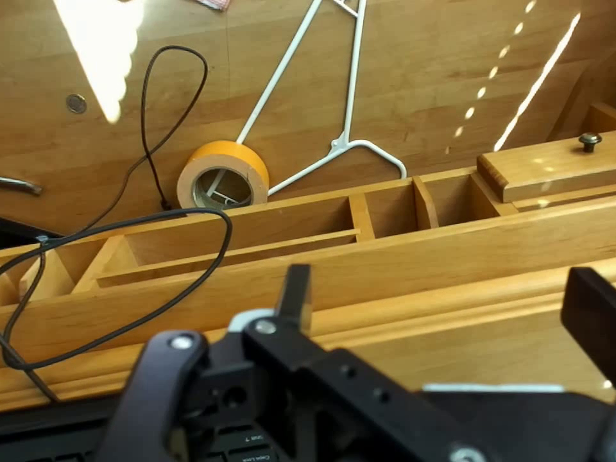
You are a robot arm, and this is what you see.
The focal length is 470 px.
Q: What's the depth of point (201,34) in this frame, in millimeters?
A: I'd say 602 mm.
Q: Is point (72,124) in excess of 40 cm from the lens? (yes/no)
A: Yes
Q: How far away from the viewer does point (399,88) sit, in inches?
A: Looks like 24.7 in.
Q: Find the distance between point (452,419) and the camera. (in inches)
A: I'd estimate 2.9 in.
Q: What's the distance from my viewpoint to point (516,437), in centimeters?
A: 8.1 cm or so.
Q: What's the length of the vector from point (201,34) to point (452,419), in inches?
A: It's about 24.2 in.
